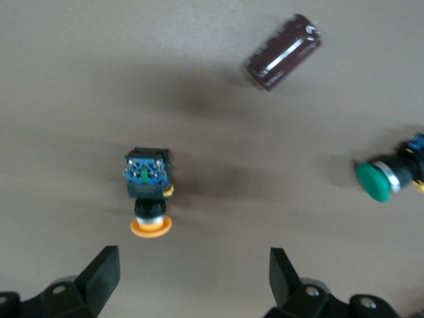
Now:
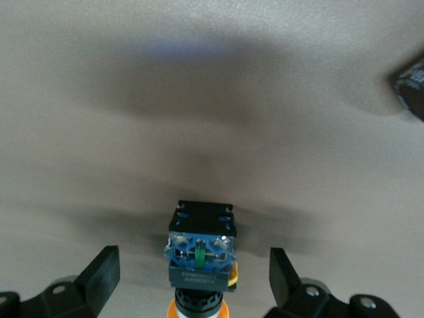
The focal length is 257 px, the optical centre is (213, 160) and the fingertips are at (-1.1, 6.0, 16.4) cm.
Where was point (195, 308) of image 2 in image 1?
[145, 211]
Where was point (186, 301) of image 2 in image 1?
[140, 208]
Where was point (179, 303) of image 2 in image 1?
[136, 211]
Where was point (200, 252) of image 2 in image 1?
[144, 171]
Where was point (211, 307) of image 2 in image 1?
[155, 210]
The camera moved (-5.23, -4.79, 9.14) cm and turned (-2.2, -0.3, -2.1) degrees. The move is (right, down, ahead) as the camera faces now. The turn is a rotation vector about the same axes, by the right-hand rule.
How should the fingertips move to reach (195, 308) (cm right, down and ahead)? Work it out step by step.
In image 1: (145, 211)
Lens distortion: small
Corrected for the turn = (145, 211) rotated by (2.2, 0.3, 2.1) degrees = (145, 198)
Disparity in y = 198 - 308 = -110 px
Pixels from centre = 198 - 160 = 38 px
Depth = (focal length * move down - pixels from centre * move ahead) / disparity = (257 * (-4.79) - 38 * 9.14) / (-110) = (-1231.03 - 347.32) / (-110) = -1578.35 / (-110) = 14.3 cm
Right of the camera = (x - centre x) * depth / focal length = (195 - 213) * 14.3 / 257 = -1.0 cm
Down from the camera = (y - centre y) * depth / focal length = (308 - 160) * 14.3 / 257 = 8.2 cm
Offset = (right, down, depth) - fingertips = (-1.0, 8.2, 14.3) - (-1.1, 6.0, 16.4) = (0.1, 2.2, -2.1) cm
Between the fingers? no
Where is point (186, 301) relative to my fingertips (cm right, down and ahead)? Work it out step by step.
In image 1: (140, 208)
Lens distortion: small
Corrected for the turn = (140, 208) rotated by (2.2, 0.3, 2.1) degrees = (140, 195)
Disparity in y = 195 - 301 = -106 px
Pixels from centre = 195 - 160 = 35 px
Depth = (focal length * move down - pixels from centre * move ahead) / disparity = (257 * (-4.79) - 35 * 9.14) / (-106) = (-1231.03 - 319.9) / (-106) = -1550.93 / (-106) = 14.6 cm
Right of the camera = (x - centre x) * depth / focal length = (186 - 213) * 14.6 / 257 = -1.5 cm
Down from the camera = (y - centre y) * depth / focal length = (301 - 160) * 14.6 / 257 = 8.0 cm
Offset = (right, down, depth) - fingertips = (-1.5, 8.0, 14.6) - (-1.1, 6.0, 16.4) = (-0.4, 2.0, -1.8) cm
Between the fingers? no
